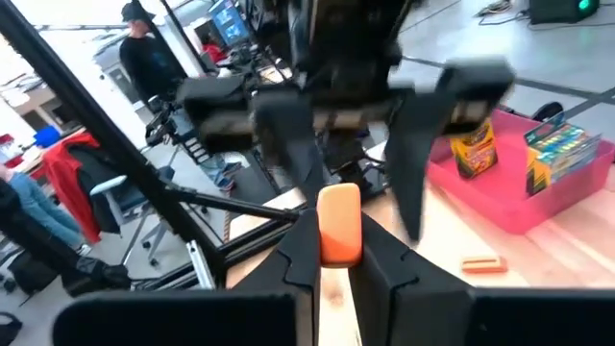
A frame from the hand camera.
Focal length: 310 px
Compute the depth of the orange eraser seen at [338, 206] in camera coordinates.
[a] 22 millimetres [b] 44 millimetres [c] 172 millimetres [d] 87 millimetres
[d]
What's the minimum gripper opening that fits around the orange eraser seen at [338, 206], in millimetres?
11 millimetres
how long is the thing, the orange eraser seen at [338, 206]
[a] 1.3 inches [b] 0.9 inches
[b]
